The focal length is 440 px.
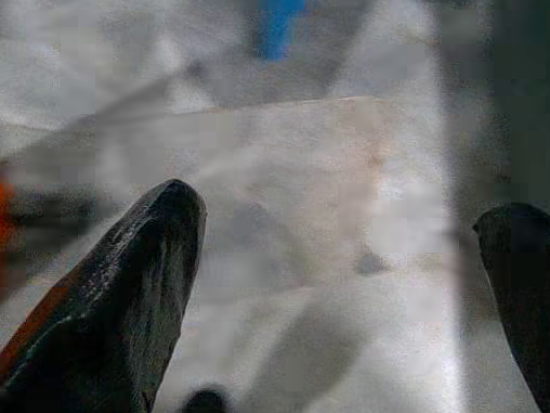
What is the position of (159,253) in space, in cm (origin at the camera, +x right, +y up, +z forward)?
(-1.9, -0.8, 7.5)

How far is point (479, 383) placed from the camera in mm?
607

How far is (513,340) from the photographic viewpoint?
88 mm

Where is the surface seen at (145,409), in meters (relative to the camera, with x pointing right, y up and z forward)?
(-0.023, -0.035, 0.079)

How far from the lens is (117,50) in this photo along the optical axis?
701mm

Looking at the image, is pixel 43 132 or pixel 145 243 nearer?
pixel 145 243

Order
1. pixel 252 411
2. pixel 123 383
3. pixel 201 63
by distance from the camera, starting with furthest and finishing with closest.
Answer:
1. pixel 201 63
2. pixel 252 411
3. pixel 123 383

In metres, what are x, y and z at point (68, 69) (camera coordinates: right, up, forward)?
(-0.316, 0.210, 0.689)

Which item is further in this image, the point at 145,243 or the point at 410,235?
the point at 410,235

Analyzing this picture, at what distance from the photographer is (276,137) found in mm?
677

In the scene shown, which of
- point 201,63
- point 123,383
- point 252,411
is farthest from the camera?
point 201,63

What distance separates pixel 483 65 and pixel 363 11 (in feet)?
0.79

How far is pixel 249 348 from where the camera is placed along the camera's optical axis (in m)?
0.60

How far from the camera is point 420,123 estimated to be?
71.7 centimetres

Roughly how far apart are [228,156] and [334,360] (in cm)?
32.8

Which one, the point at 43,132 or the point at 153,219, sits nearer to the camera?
the point at 153,219

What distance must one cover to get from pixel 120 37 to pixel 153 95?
0.403 feet

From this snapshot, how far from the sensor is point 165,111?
672 millimetres

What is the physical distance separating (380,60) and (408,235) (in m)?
0.31

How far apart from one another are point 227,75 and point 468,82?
42.3 centimetres

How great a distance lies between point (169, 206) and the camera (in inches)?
3.22

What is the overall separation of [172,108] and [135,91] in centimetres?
6.3

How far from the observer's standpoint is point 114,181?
636 millimetres
